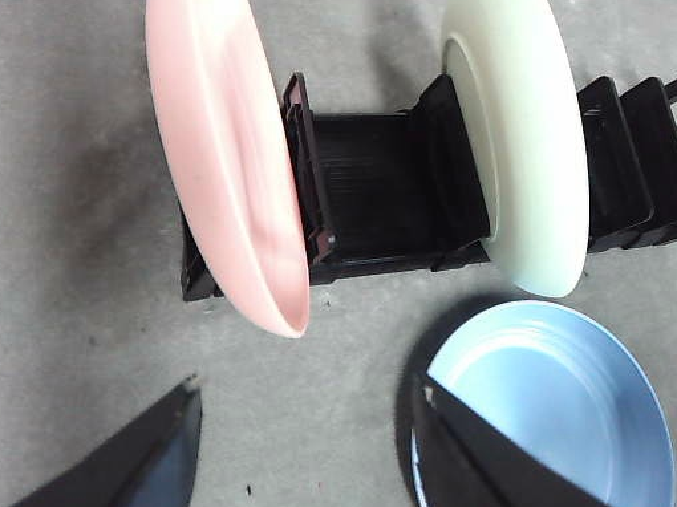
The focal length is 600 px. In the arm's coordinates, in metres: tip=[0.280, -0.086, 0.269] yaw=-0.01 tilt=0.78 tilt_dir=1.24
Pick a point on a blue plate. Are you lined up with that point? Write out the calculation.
Blue plate: pixel (532, 366)
Spot straight below the gripper: (183, 454)
Error right in the image ~ 0.238 m
Error up in the image ~ 0.060 m
Image right, in the arm's axes = (cos(yaw), sin(yaw)) = (cos(-0.01), sin(-0.01)) = (1.000, -0.010)
Image up, in the arm's axes = (-sin(yaw), cos(yaw)) = (0.010, 1.000)
Move = error right * image right + error up * image up = 0.238 * (1.000, -0.010) + 0.060 * (0.010, 1.000) = (0.239, 0.058) m
Target = tip + move = (0.280, -0.086) + (0.239, 0.058) = (0.519, -0.028) m
Distance to move = sqrt(0.239**2 + 0.058**2) = 0.246 m
Lined up (within 0.02 m)? 0.246 >= 0.02, so no
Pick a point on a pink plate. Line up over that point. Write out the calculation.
Pink plate: pixel (209, 69)
Spot straight below the gripper: (183, 454)
Error right in the image ~ -0.020 m, ignoring height (the point only appears right of the landing spot because of the viewpoint)
Error up in the image ~ 0.119 m
Image right, in the arm's axes = (cos(yaw), sin(yaw)) = (cos(-0.01), sin(-0.01)) = (1.000, -0.010)
Image up, in the arm's axes = (-sin(yaw), cos(yaw)) = (0.010, 1.000)
Move = error right * image right + error up * image up = -0.020 * (1.000, -0.010) + 0.119 * (0.010, 1.000) = (-0.019, 0.119) m
Target = tip + move = (0.280, -0.086) + (-0.019, 0.119) = (0.261, 0.033) m
Distance to move = sqrt((-0.019)**2 + 0.119**2) = 0.121 m
Lined up already (within 0.02 m)? 0.121 >= 0.02, so no
